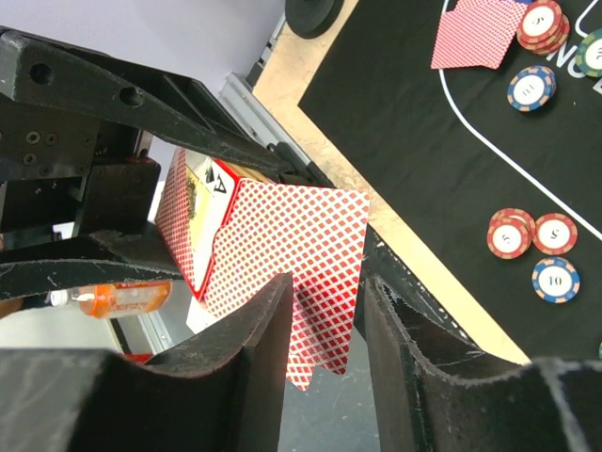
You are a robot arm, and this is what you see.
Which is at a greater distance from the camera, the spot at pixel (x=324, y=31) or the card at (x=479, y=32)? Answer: The spot at pixel (x=324, y=31), it's more distant.
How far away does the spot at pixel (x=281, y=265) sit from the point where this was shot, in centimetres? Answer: Estimated at 16.1 centimetres.
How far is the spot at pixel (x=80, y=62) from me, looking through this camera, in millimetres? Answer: Its depth is about 166 millimetres.
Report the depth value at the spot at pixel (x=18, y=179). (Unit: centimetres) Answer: About 18.5 centimetres.
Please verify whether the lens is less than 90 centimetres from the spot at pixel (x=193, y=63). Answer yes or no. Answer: Yes.
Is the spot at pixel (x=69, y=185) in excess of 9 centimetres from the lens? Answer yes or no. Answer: Yes.
